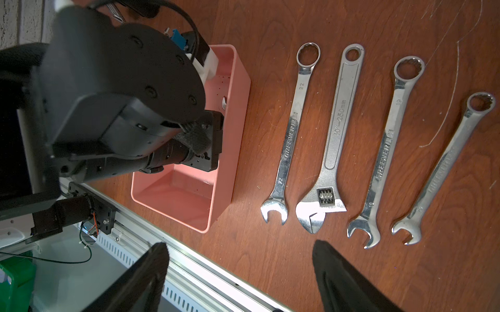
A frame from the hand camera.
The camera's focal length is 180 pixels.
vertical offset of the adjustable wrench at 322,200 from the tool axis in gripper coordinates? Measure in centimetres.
7.8 centimetres down

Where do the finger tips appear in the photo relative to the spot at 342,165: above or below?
below

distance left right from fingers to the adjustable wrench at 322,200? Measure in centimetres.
10.8 centimetres right

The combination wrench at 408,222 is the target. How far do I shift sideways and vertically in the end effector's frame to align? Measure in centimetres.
20.2 centimetres right; 7.9 centimetres down

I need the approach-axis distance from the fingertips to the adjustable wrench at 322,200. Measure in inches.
5.2 inches

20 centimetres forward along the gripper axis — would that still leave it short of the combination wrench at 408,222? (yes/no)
no

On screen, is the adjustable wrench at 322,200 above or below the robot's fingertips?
above

